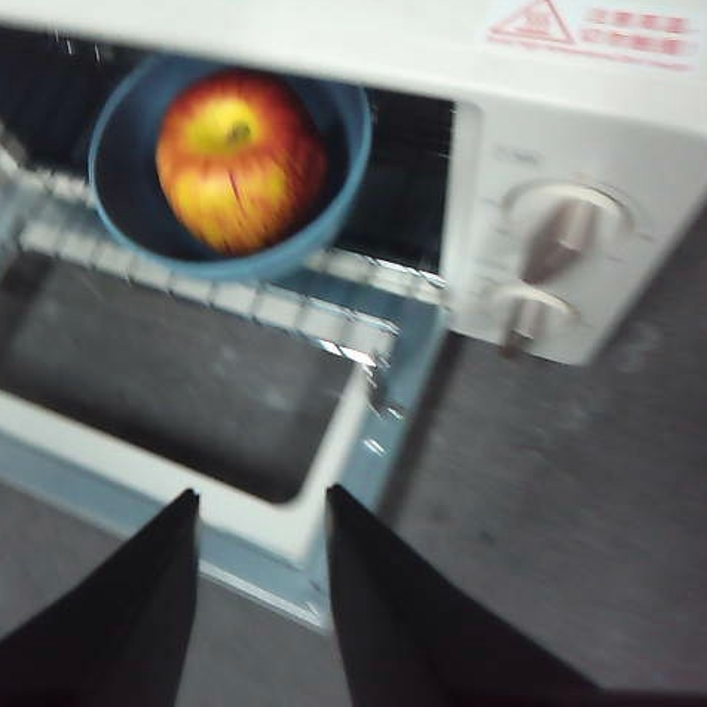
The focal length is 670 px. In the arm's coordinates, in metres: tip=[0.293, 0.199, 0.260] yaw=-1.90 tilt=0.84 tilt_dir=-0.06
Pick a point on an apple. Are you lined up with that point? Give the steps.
Apple: at (236, 159)
Spot straight below the gripper: (390, 604)
Offset right in the image: about -0.037 m
Offset up in the image: about 0.162 m
Image right, in the arm's axes = (cos(yaw), sin(yaw)) = (cos(-1.90), sin(-1.90)) = (-0.323, -0.946)
Image up, in the arm's axes = (-sin(yaw), cos(yaw)) = (0.946, -0.323)
Move = offset right * image right + offset up * image up = -0.037 * (-0.323, -0.946) + 0.162 * (0.946, -0.323) = (0.165, -0.017) m
Goal = tip + move = (0.293, 0.199) + (0.165, -0.017) = (0.458, 0.182) m
Length of the move = sqrt(0.165^2 + (-0.017)^2) = 0.166 m
Lined up (within 0.02 m)? 0.166 >= 0.02, so no
